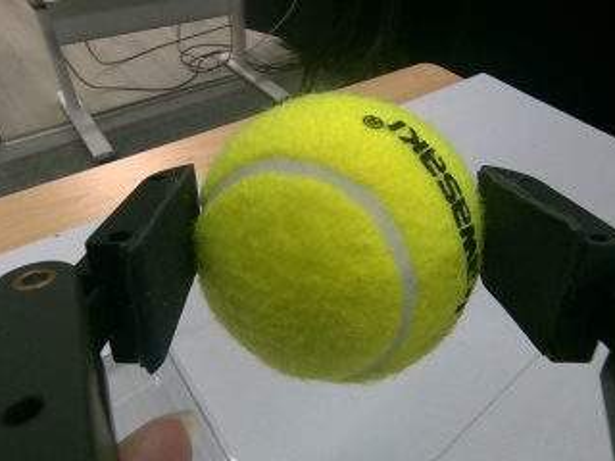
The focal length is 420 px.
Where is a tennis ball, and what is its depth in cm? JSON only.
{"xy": [339, 235], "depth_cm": 8.2}
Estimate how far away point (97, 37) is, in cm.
151.5
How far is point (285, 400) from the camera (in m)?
0.25
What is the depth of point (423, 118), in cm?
51.9
